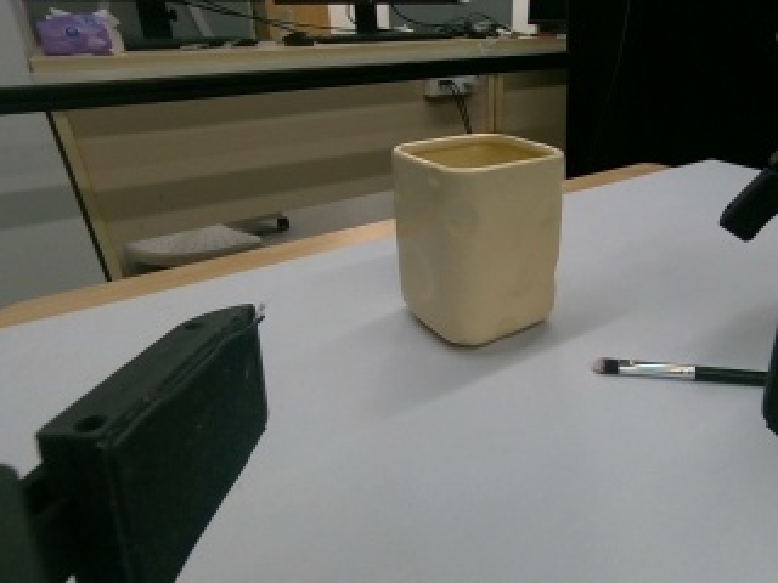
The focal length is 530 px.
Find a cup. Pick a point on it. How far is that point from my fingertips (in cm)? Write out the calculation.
Where the fingertips would meet: pixel (502, 326), depth ≈ 11.4 cm
Cup: pixel (477, 180), depth ≈ 26.6 cm
Forward = object depth − fingertip depth = 26.6 − 11.4 = 15.2 cm
Right of the fingertips ≈ 0.0 cm
Down from the fingertips ≈ -6.3 cm
Distance = √(forward² + right² + down²) = √(15.2² + 0.0² + (-6.3)²) = 16.5 cm
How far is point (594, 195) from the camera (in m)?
0.59
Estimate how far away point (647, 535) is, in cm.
20.2
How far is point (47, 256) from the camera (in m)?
1.19
